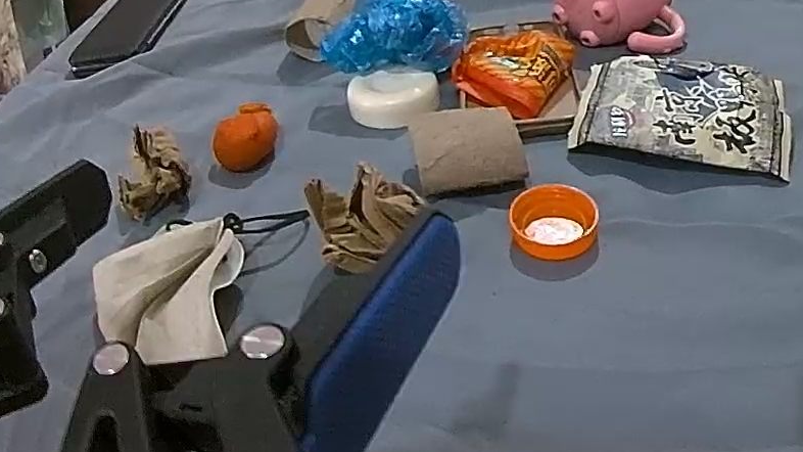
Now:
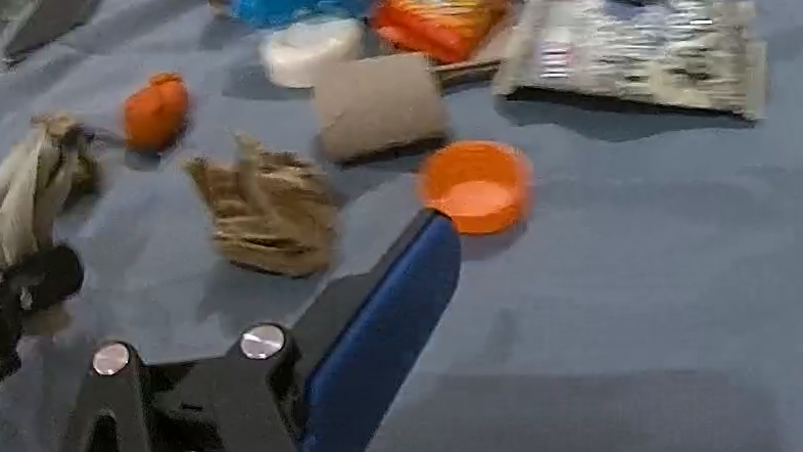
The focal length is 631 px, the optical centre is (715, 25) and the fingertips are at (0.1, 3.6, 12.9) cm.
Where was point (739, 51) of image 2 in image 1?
[772, 122]
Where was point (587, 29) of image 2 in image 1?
[646, 97]
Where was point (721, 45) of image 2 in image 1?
[757, 116]
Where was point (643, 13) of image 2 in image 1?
[692, 86]
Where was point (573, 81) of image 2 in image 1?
[635, 140]
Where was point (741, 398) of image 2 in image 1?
[775, 394]
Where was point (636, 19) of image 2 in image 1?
[687, 91]
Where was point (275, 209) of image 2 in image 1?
[388, 229]
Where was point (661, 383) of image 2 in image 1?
[708, 383]
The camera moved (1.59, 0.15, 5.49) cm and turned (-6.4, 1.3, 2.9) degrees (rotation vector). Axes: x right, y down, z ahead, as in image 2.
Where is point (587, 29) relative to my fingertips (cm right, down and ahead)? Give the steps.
In image 1: (646, 97)
Lens distortion: small
With the camera's turn undone = (646, 97) rotated by (6.4, -1.3, -2.9) degrees = (634, 30)
Parallax in x = 634 - 587 = 47 px
Pixels from centre = 634 - 715 = -81 px
Depth = (focal length * move right - pixels from centre * move ahead) / parallax = (631 * 1.59 - (-81) * 5.49) / 47 = (1003.29 - (-444.69)) / 47 = 1447.98 / 47 = 30.8 cm
Right of the camera = (x - centre x) * depth / focal length = (587 - 715) * 30.8 / 631 = -6.2 cm
Down from the camera = (y - centre y) * depth / focal length = (29 - 25) * 30.8 / 631 = 0.2 cm
Offset = (right, down, depth) - fingertips = (-6.2, 0.2, 30.8) - (0.1, 3.6, 12.9) = (-6.3, -3.4, 17.9) cm
Would the fingertips close on that exact spot? no
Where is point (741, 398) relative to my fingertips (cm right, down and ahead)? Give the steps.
In image 1: (775, 394)
Lens distortion: too large to triangulate
Depth by eye: about 16.0 cm
Right of the camera: about 0.8 cm
Down from the camera: about 10.8 cm
Offset = (right, down, depth) - fingertips = (0.8, 10.8, 16.0) - (0.1, 3.6, 12.9) = (0.7, 7.2, 3.1) cm
Would the fingertips close on that exact spot? no
